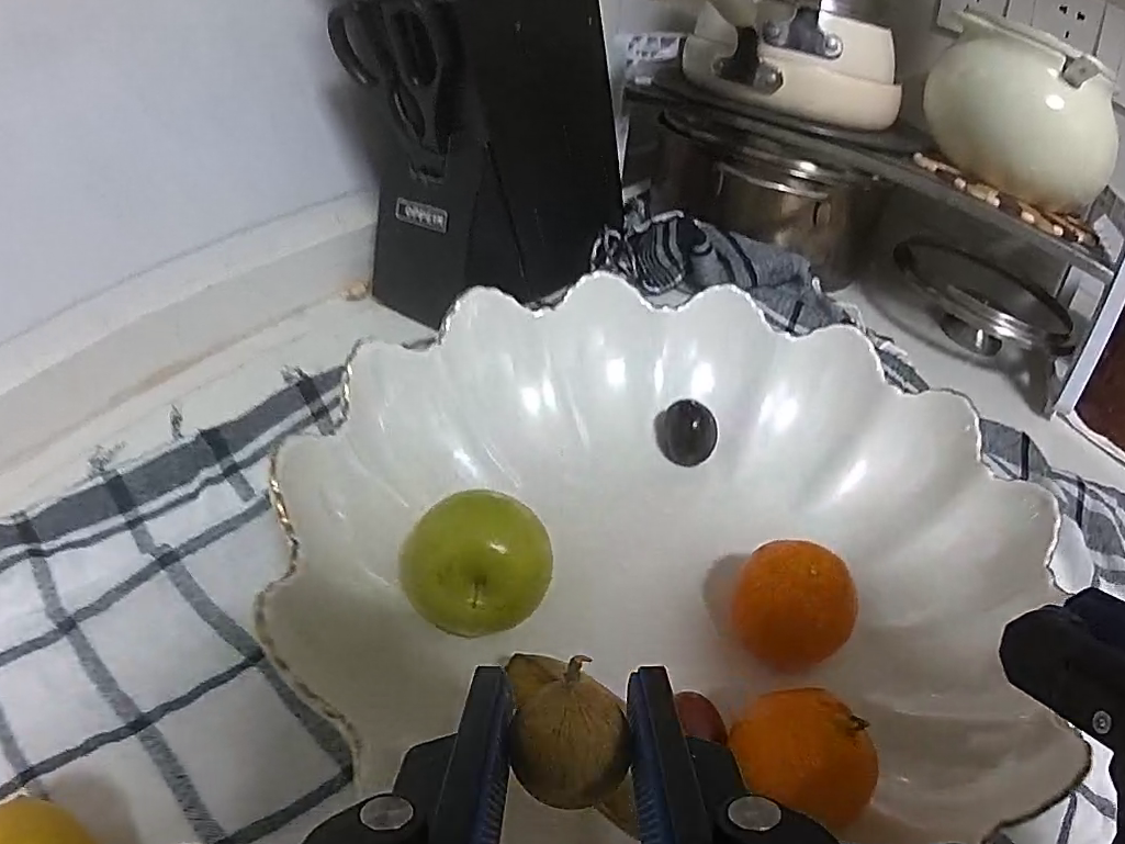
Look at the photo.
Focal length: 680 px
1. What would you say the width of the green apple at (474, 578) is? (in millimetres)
51 millimetres.
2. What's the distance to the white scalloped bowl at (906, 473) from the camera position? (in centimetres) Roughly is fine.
28 centimetres.
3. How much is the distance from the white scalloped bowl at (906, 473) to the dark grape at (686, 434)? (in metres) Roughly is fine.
0.10 metres.
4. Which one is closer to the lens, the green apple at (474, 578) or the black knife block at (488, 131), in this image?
The green apple.
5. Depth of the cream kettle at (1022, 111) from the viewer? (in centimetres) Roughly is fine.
32 centimetres.
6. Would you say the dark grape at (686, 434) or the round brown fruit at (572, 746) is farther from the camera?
The dark grape.
